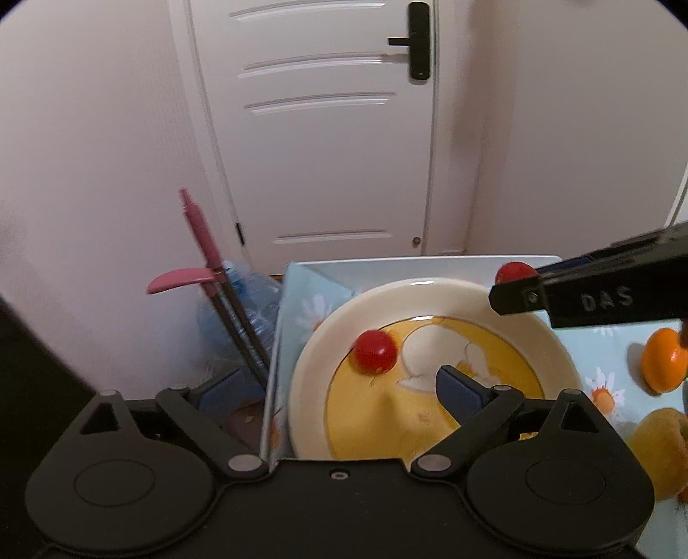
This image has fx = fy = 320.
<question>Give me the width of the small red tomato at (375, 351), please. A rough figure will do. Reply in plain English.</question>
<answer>From the image, the width of the small red tomato at (375, 351) is estimated at 3 centimeters.</answer>
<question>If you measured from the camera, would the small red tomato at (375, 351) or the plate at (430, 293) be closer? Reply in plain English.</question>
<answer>Comparing the small red tomato at (375, 351) and the plate at (430, 293), the smaller distance from the camera belongs to the small red tomato.</answer>
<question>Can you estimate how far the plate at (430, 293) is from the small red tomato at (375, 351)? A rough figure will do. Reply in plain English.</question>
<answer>The distance from the small red tomato at (375, 351) to the plate at (430, 293) is 7 centimeters.</answer>
